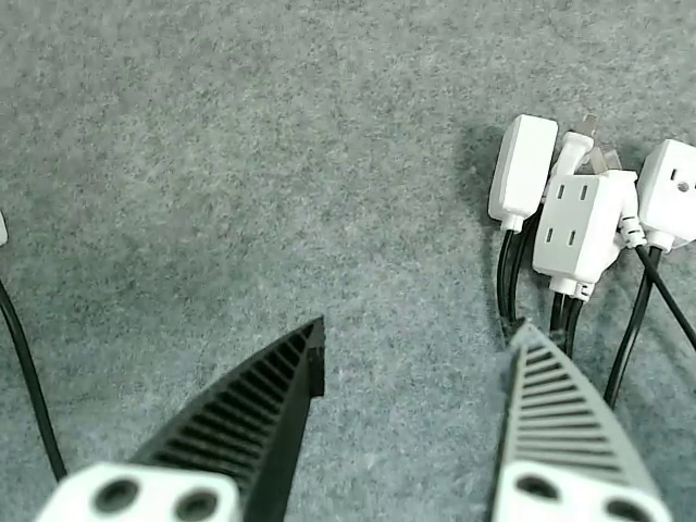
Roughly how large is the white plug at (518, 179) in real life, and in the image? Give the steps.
True span ≈ 5.5 cm
Edges: (507, 229), (534, 117)
Span in pixels = √((534 − 507)² + (229 − 117)²) = 115 px
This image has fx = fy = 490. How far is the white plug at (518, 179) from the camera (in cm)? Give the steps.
Depth = focal length × true span / span in pixels = 490 × 5.5 / 115 = 23.4 cm
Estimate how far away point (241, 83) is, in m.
0.287
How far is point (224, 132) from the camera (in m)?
0.280
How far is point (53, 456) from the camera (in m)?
0.233
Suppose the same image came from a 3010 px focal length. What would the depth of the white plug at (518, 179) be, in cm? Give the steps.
Depth = focal length × true span / span in pixels = 3010 × 5.5 / 115 = 144.0 cm
